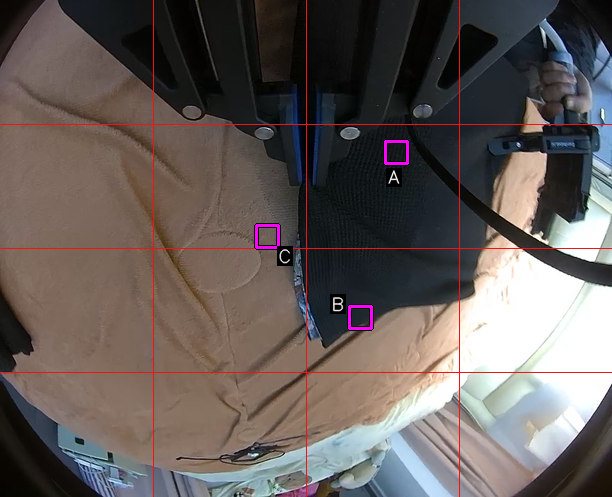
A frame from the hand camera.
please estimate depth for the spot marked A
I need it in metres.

0.137 metres

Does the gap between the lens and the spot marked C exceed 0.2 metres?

no

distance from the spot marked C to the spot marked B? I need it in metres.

0.129 metres

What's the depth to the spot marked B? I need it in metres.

0.223 metres

